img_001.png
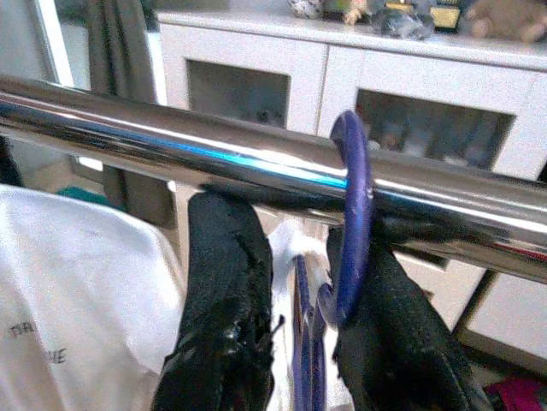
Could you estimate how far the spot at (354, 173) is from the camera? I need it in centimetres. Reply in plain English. From where the picture was taken, the spot at (354, 173) is about 7.5 cm away.
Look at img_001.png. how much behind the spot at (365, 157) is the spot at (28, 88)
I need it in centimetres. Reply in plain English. Subtracting the depth of the spot at (365, 157) from that of the spot at (28, 88) gives 2.8 cm.
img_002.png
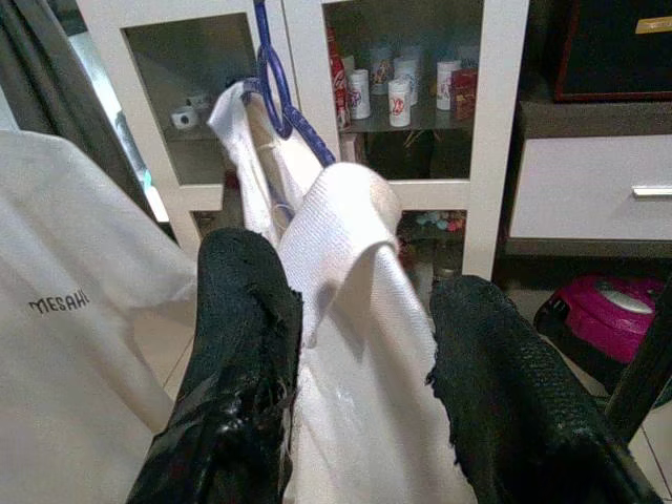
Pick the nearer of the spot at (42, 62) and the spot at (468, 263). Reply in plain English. Between the spot at (42, 62) and the spot at (468, 263), the one more in the foreground is the spot at (468, 263).
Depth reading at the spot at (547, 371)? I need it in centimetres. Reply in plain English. The depth of the spot at (547, 371) is 6.3 cm.
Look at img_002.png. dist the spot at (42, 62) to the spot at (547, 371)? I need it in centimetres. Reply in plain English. The 3D distance between the spot at (42, 62) and the spot at (547, 371) comes to 138.3 cm.
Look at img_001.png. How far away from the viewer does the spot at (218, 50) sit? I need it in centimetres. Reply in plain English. From where the picture was taken, the spot at (218, 50) is about 63.3 cm away.
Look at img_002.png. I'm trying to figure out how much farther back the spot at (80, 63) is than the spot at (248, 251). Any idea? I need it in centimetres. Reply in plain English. The spot at (80, 63) is more remote from the camera than the spot at (248, 251) by 106.0 cm.
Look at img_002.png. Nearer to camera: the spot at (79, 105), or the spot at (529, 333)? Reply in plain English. For the spot at (79, 105) versus the spot at (529, 333), closer to the camera is the spot at (529, 333).
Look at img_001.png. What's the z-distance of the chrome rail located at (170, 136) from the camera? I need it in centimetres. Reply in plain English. The chrome rail located at (170, 136) lies at roughly 9.1 cm from the camera.
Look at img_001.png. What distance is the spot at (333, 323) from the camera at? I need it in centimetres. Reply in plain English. Seen from the camera, the spot at (333, 323) lies at a depth of 7.1 cm.
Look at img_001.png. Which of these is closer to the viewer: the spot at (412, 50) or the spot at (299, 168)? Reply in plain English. In the depth comparison of the spot at (412, 50) and the spot at (299, 168), the closer one is the spot at (299, 168).
